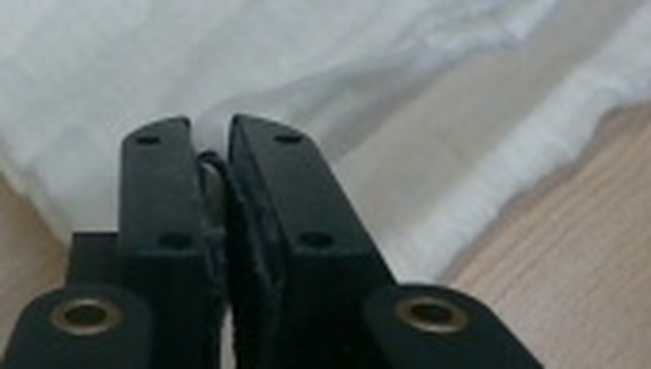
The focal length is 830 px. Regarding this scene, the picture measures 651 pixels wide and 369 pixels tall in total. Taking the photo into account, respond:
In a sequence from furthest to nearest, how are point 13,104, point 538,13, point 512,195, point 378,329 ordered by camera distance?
point 538,13 > point 512,195 > point 13,104 > point 378,329

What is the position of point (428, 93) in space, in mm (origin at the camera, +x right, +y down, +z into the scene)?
(19, -17, 165)

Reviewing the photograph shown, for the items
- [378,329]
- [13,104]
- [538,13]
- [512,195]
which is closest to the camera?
[378,329]

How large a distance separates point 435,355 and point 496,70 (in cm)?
11.0

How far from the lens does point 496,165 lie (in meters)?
0.163

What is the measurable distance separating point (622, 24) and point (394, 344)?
0.448ft

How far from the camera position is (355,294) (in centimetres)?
8.4

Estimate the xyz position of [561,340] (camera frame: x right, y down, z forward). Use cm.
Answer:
(3.9, 2.7, 15.2)

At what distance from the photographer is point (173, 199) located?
9.2 cm

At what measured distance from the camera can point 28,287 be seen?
4.89 inches

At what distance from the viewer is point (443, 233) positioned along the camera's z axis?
15.3cm

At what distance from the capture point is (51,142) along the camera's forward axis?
0.442 feet

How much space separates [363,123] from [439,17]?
0.107 feet

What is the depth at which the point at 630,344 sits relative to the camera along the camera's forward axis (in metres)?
0.156

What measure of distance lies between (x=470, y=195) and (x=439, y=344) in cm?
8.6

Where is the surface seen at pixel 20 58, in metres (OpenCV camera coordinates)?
(-0.054, -0.022, 0.140)

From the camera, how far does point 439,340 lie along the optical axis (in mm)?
75

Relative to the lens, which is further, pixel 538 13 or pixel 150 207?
pixel 538 13

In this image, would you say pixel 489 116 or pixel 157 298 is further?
pixel 489 116

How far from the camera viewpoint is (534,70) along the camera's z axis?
17.6 cm

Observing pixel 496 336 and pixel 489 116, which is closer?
pixel 496 336

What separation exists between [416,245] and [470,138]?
0.086 feet
